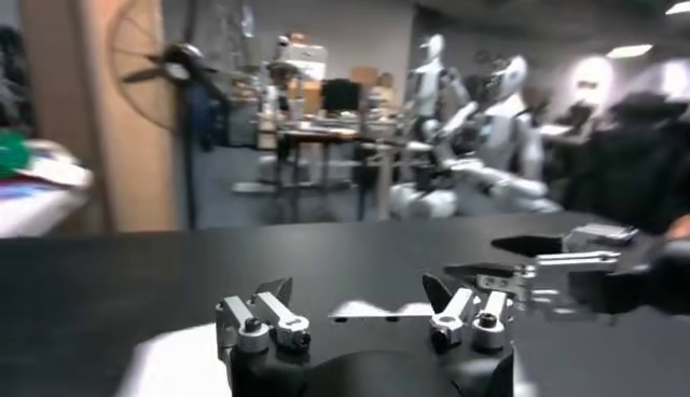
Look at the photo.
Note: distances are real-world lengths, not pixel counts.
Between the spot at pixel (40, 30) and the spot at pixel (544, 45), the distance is 7.72 m.
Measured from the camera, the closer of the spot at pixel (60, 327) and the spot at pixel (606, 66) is the spot at pixel (60, 327).
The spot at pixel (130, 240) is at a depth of 0.54 m.
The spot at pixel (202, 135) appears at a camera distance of 5.99 m.
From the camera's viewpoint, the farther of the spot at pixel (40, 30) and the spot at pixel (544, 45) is the spot at pixel (544, 45).
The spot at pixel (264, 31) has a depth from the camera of 6.64 m.
